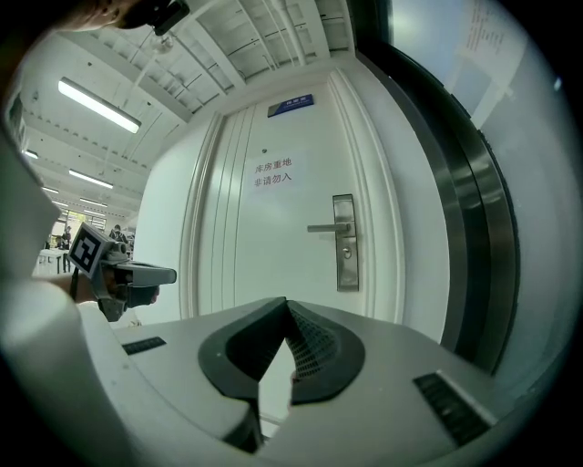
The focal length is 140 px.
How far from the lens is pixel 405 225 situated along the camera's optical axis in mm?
368

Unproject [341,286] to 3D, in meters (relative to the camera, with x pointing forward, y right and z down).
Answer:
(0.435, 0.173, 0.193)

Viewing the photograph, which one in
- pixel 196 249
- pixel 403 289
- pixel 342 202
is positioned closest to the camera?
pixel 403 289

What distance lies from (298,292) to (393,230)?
1.275 ft

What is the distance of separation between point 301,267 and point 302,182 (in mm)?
344

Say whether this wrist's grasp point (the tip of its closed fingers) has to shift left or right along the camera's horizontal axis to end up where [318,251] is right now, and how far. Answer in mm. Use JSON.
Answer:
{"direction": "right", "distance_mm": 108}

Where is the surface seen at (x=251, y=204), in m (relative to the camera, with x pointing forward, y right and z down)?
(0.621, -0.181, -0.121)

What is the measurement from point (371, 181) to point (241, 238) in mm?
576

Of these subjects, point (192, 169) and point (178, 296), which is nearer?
point (178, 296)

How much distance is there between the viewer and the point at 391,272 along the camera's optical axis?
35.2cm

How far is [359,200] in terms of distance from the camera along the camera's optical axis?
1.472ft

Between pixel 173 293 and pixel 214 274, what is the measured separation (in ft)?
1.226

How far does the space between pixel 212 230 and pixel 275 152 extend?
20.52 inches

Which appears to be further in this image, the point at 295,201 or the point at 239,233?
the point at 239,233

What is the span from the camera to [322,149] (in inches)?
22.08

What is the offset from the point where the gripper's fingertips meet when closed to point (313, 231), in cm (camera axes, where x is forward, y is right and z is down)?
(33.5, 8.3, -5.1)

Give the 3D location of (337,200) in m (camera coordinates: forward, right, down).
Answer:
(0.495, 0.177, -0.115)

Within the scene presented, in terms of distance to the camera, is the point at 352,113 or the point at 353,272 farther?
the point at 352,113

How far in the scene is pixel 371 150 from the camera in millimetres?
438

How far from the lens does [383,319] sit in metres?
0.332

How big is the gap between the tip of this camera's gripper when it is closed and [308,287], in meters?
0.405

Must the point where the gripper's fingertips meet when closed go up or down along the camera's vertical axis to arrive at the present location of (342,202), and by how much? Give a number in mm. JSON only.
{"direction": "up", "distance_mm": 160}

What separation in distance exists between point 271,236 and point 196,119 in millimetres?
1685

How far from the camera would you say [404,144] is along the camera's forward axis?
1.348 feet

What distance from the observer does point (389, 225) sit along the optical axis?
1.240ft

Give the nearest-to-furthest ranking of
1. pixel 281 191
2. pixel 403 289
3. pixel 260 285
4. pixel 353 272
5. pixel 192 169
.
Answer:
pixel 403 289, pixel 353 272, pixel 260 285, pixel 281 191, pixel 192 169

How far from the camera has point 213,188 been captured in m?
0.743
